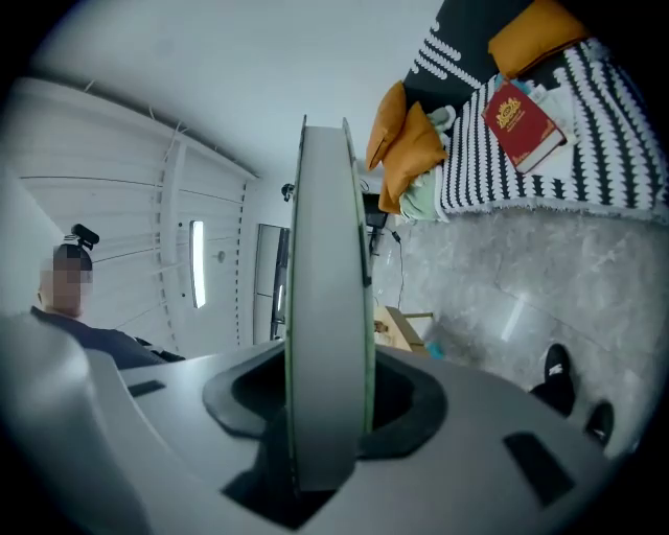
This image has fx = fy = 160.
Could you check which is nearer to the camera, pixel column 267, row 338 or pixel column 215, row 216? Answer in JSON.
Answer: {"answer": "pixel column 215, row 216"}
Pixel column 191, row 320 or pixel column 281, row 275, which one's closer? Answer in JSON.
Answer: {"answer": "pixel column 191, row 320"}
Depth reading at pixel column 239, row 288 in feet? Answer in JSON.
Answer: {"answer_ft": 11.7}
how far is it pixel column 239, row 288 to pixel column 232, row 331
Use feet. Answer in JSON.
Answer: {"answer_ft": 3.7}
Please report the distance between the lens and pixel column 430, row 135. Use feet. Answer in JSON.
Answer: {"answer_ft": 1.8}
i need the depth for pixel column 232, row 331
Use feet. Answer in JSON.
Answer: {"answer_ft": 11.5}
